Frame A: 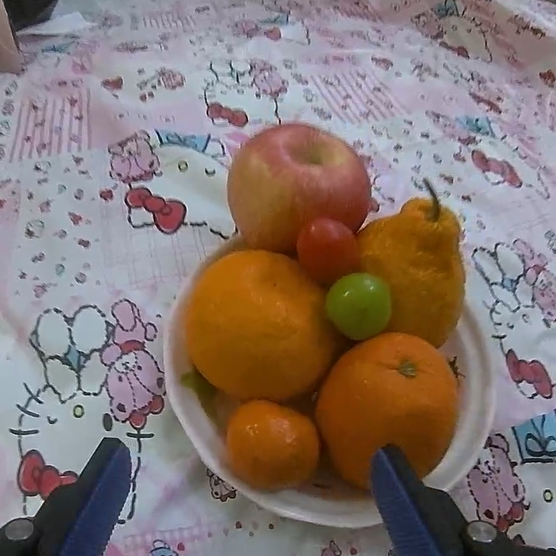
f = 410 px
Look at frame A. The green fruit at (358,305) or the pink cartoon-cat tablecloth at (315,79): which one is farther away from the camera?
the pink cartoon-cat tablecloth
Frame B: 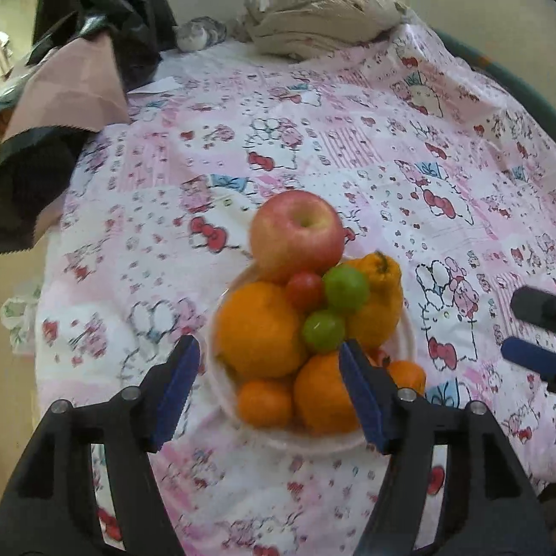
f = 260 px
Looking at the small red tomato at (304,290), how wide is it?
2.7 centimetres
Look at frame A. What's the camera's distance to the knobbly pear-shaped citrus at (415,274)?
19.1 centimetres
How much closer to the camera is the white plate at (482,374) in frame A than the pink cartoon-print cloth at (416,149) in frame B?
15.4 centimetres
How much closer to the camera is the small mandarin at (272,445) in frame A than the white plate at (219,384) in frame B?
2.9 centimetres
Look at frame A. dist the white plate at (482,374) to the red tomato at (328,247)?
13.2 centimetres
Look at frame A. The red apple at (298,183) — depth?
19.3 centimetres
